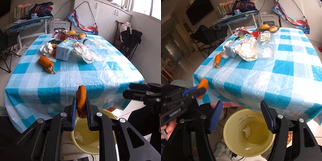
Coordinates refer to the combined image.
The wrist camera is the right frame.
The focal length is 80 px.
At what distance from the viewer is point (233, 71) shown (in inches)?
8.76

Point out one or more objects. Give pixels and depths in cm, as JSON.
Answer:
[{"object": "yellow bin", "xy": [229, 125], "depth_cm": 31.4}, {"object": "crumpled tissue", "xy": [247, 131], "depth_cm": 41.7}]

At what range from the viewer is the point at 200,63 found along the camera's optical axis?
1.50 m

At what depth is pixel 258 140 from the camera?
37.4 centimetres

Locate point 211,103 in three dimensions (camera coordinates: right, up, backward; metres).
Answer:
(-0.173, -0.132, -0.405)

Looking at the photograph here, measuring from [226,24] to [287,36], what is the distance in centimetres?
118.4

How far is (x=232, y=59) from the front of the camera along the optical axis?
0.27 metres

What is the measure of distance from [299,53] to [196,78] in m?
0.41

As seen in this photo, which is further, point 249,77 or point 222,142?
point 222,142

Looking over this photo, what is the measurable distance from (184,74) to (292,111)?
7.303 ft

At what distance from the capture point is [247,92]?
16.8 centimetres

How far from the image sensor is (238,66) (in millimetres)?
231

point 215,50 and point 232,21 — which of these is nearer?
point 215,50

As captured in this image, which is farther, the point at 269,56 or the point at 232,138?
the point at 232,138

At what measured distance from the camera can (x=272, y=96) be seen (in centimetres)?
13.8

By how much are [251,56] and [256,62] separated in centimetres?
2.3

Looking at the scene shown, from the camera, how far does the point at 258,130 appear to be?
0.42m

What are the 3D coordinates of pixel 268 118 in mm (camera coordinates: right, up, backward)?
(30, -42, -73)
